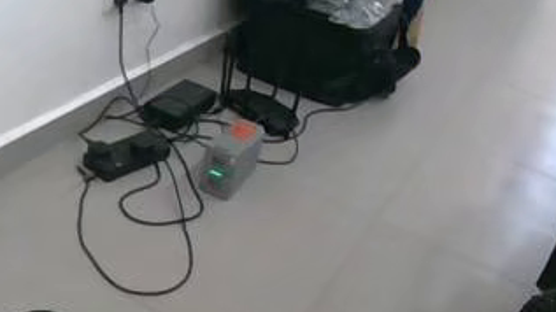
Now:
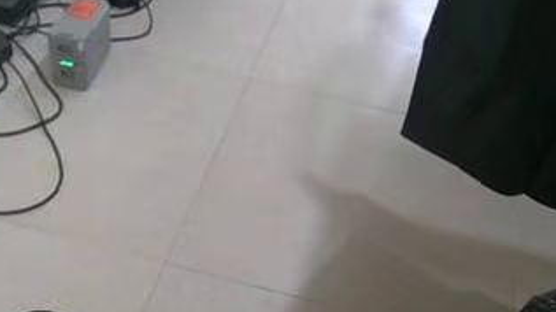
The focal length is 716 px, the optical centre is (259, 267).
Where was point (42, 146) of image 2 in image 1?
[178, 240]
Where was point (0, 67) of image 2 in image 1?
[156, 165]
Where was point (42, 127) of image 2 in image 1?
[182, 223]
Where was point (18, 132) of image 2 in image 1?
[160, 223]
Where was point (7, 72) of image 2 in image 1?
[162, 170]
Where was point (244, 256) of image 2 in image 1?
out of view
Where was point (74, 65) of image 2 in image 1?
[222, 176]
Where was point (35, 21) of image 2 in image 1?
[194, 132]
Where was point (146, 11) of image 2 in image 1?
[293, 142]
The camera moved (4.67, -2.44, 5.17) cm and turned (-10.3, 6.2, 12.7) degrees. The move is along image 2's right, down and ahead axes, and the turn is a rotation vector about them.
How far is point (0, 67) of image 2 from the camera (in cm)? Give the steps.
In image 1: (156, 165)
Lens distortion: small
With the camera's turn undone = (156, 165) rotated by (10.3, -6.2, -12.7) degrees = (34, 62)
Parallax in x = 34 − 0 = 34 px
Pixels from centre = 34 − 259 = -225 px
Depth = (focal length × move right − pixels from centre × move ahead) ÷ parallax = (716 × 4.67 − (-225) × 5.17) ÷ 34 = (3343.72 − (-1163.25)) ÷ 34 = 4506.97 ÷ 34 = 132.6 cm
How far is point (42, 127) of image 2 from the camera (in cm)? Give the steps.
In image 1: (182, 223)
Lens distortion: small
With the camera's turn undone = (182, 223) rotated by (10.3, -6.2, -12.7) degrees = (77, 118)
Parallax in x = 77 − 42 = 35 px
Pixels from centre = 77 − 259 = -182 px
Depth = (focal length × move right − pixels from centre × move ahead) ÷ parallax = (716 × 4.67 − (-182) × 5.17) ÷ 35 = (3343.72 − (-940.94)) ÷ 35 = 4284.66 ÷ 35 = 122.4 cm
